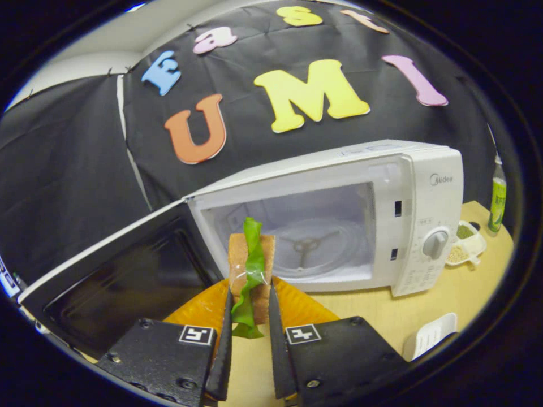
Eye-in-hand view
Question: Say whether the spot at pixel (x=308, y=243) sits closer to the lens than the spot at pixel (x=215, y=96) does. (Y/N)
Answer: Y

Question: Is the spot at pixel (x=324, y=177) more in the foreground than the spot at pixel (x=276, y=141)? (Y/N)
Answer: Y

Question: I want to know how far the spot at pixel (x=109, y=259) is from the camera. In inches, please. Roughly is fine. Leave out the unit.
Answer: 5

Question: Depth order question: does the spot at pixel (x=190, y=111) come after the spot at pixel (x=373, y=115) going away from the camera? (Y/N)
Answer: Y

